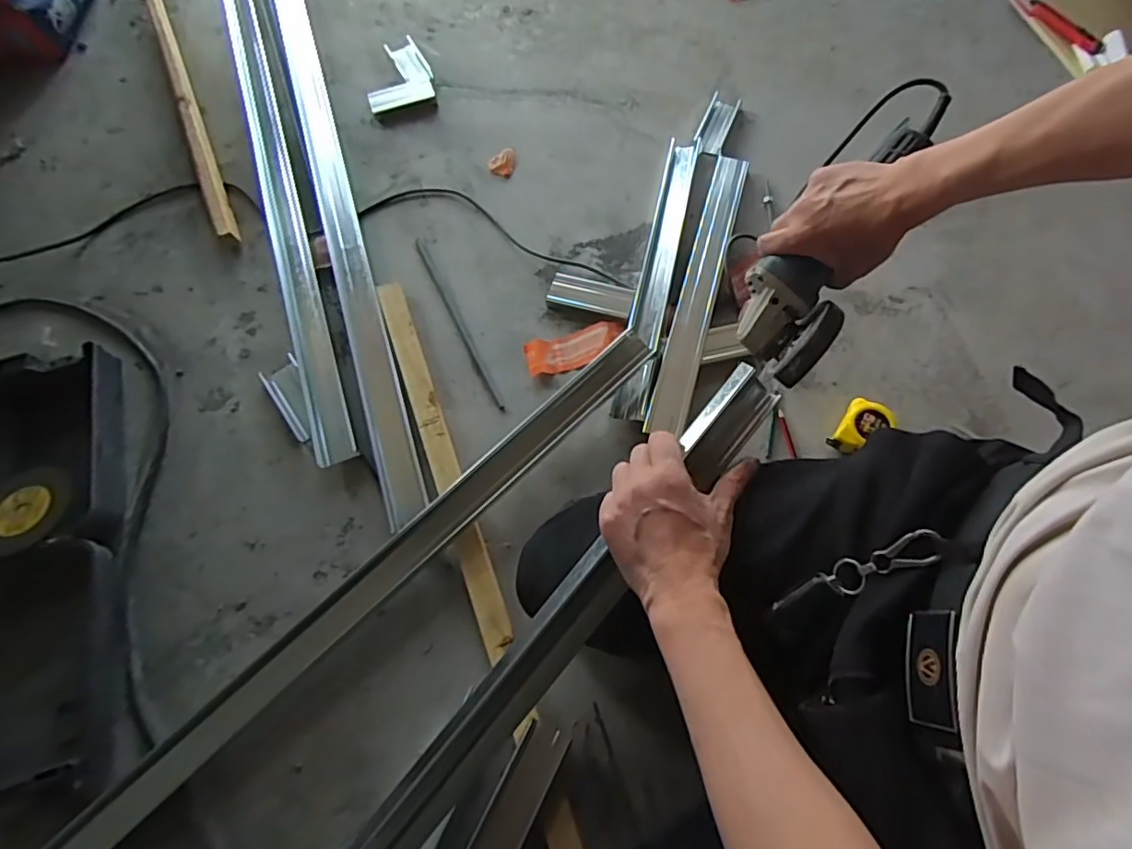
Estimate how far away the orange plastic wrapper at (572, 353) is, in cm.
82.0
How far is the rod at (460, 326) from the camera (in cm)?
84.1
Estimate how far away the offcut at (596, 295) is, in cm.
85.0
